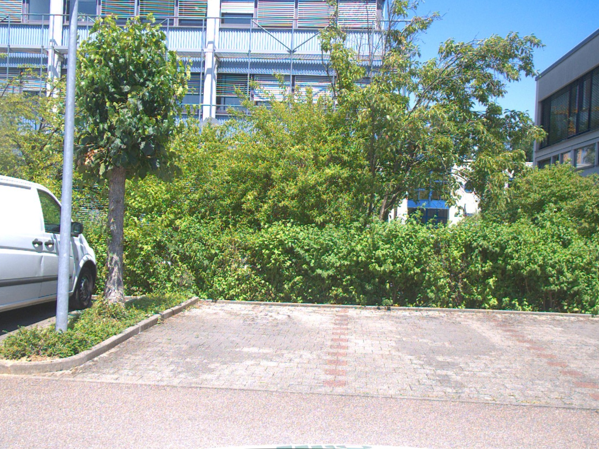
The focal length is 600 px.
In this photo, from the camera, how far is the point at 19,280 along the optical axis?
24.2ft

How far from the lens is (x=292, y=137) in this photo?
39.9ft

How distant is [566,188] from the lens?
2218cm

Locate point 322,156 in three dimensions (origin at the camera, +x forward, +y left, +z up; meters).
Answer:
(11.52, -0.45, 1.24)

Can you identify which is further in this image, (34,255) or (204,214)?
(204,214)

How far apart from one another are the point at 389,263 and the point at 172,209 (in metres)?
4.52

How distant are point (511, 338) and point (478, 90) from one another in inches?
279

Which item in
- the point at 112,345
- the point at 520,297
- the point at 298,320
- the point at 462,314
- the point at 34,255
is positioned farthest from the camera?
the point at 520,297

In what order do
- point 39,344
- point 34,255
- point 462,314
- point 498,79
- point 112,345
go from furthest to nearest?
point 498,79
point 462,314
point 34,255
point 112,345
point 39,344

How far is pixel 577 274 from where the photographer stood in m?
10.1

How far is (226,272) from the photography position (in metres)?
10.8

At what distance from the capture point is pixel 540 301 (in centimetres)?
1092

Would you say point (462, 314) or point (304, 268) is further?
point (304, 268)

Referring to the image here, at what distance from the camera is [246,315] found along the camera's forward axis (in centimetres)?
933

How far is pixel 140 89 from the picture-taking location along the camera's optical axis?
780cm

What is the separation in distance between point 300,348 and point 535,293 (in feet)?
17.4

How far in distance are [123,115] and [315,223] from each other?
4232mm

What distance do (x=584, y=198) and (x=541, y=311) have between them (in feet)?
27.9

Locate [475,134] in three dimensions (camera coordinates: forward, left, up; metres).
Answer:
(13.18, -3.82, 1.88)

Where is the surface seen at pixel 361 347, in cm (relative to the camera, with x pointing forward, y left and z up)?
(709, -73, -138)

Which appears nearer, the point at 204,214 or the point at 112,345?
the point at 112,345

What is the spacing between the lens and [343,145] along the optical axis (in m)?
11.5

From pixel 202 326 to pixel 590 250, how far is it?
22.1ft
